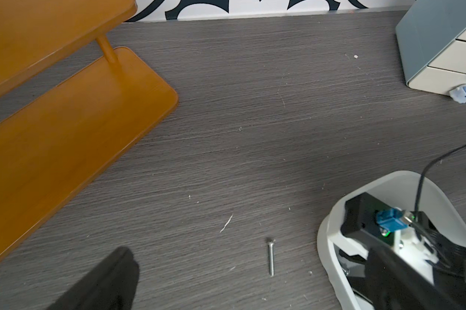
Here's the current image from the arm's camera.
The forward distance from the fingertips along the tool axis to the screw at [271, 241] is 6 inches.
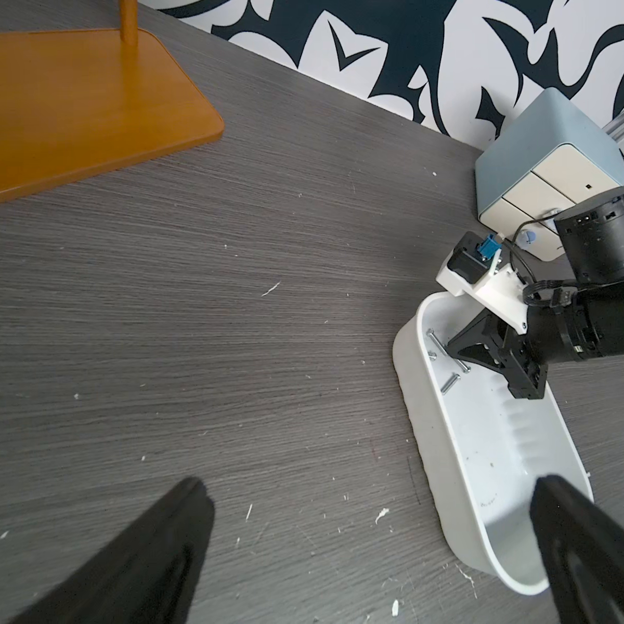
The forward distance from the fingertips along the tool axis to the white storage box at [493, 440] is 9 inches.
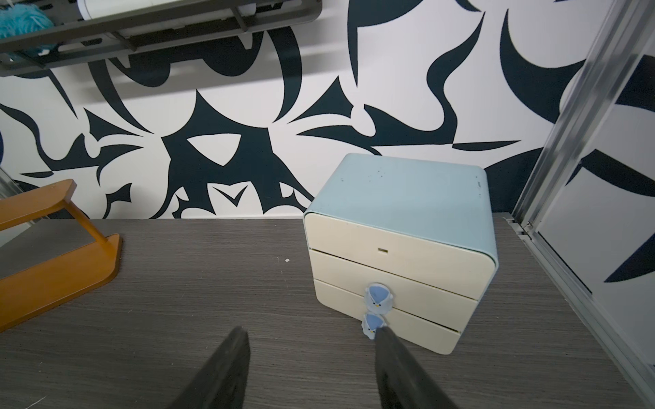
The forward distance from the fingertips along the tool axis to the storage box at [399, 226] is 5 inches.
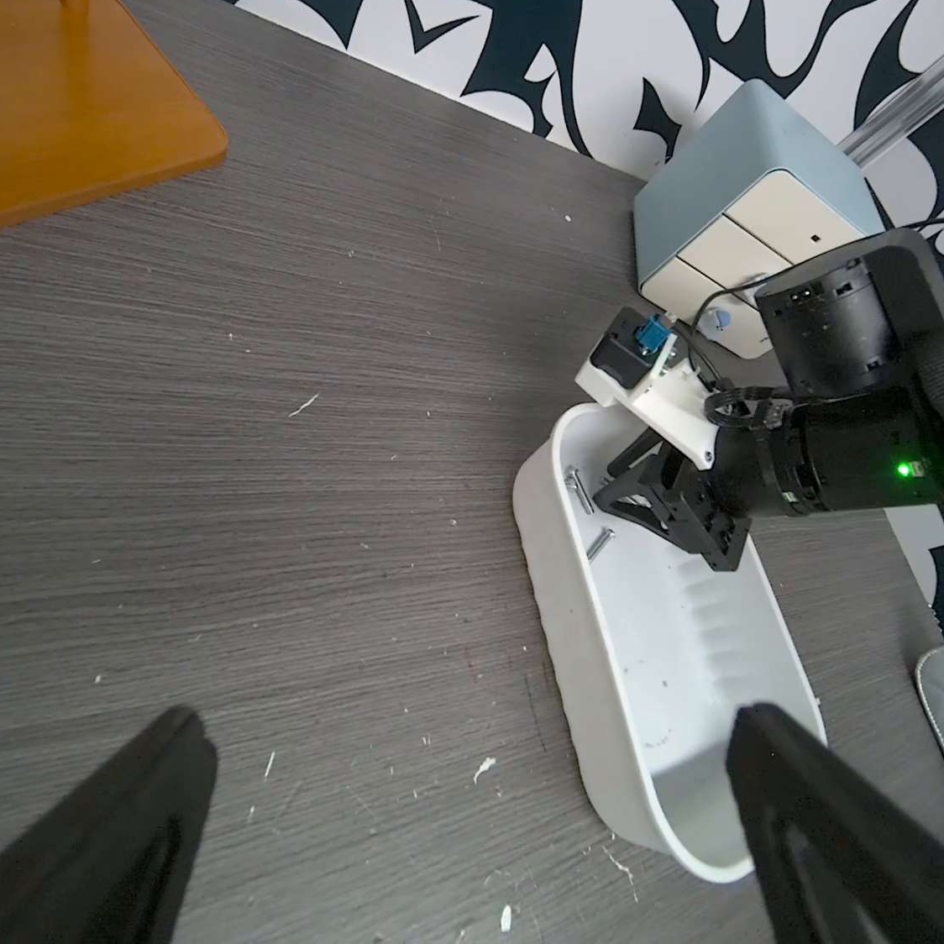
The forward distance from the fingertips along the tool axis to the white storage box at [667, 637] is 9 inches.
